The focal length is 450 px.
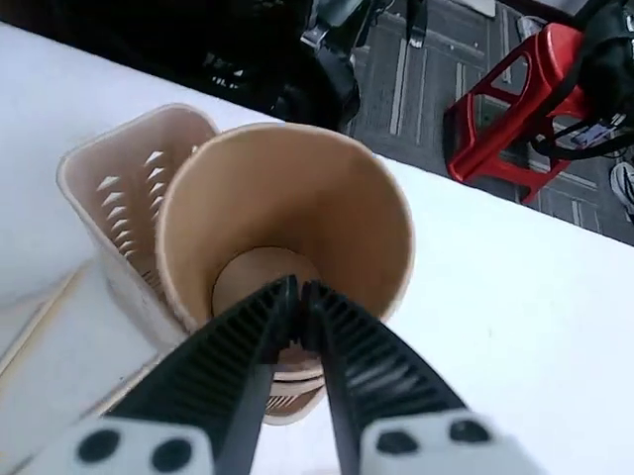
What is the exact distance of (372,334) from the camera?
0.358ft

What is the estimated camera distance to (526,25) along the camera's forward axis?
1.77 m

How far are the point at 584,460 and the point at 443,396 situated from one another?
374 mm

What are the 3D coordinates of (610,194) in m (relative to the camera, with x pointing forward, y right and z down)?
(1.491, 0.991, -0.126)

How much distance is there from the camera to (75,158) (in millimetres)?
194

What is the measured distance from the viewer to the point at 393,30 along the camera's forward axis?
1552mm

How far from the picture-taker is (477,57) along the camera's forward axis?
1611 mm

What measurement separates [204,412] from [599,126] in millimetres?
1123

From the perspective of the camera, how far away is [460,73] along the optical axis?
1.55m

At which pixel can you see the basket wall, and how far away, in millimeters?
(120, 189), 234 millimeters

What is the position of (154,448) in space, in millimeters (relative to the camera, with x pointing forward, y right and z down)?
(74, -25, 35)

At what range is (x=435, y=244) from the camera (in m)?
0.41

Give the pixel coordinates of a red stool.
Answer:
[515,110]

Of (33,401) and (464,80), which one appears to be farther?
(464,80)

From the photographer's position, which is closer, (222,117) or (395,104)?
(222,117)

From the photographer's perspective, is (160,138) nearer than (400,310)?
Yes

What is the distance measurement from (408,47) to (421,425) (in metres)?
1.63

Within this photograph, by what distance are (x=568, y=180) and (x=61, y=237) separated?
153.3cm

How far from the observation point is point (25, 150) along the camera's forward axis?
13.65 inches

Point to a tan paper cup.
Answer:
[288, 219]
